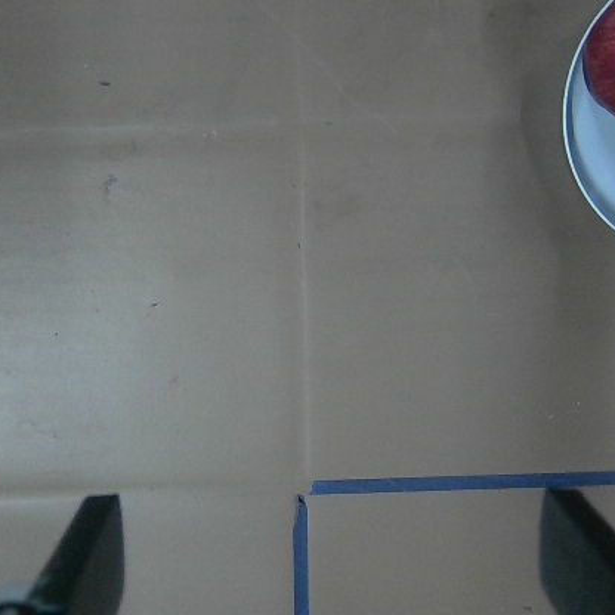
<question>What is the current distance between the fingertips and the plate at [599, 170]?</question>
<answer>34.0 cm</answer>
